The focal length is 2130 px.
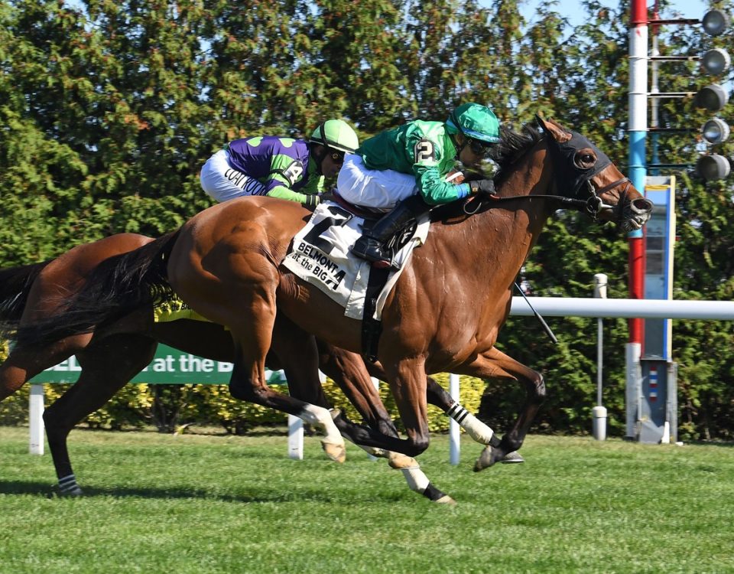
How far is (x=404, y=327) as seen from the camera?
9.76 m

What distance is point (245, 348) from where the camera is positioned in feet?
34.1

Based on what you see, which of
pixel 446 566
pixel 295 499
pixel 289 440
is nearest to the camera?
pixel 446 566

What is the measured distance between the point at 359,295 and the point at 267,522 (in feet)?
4.35

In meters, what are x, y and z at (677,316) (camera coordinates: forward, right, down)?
(14.62, 2.14, 0.20)

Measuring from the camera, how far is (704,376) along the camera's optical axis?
55.9 ft

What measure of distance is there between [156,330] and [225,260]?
44.6 inches

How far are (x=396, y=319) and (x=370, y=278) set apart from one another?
0.23m

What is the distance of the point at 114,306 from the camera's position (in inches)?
428

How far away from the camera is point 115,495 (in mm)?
10625

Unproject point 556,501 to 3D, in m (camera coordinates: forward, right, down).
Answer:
(10.27, 0.92, 1.04)

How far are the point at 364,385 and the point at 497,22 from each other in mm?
8169

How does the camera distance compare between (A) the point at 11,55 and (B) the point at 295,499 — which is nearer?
(B) the point at 295,499

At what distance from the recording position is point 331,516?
945cm

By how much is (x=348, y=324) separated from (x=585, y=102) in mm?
8598

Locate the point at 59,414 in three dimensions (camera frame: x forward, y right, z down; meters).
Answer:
(11.30, -1.64, 0.68)

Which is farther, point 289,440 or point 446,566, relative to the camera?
point 289,440

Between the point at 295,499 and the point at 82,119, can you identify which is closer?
the point at 295,499

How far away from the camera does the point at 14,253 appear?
57.0 ft

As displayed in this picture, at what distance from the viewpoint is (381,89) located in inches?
722

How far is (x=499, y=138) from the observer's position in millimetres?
10281

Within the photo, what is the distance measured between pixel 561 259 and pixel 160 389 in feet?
11.3

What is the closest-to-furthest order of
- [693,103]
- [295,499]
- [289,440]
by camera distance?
[295,499], [289,440], [693,103]
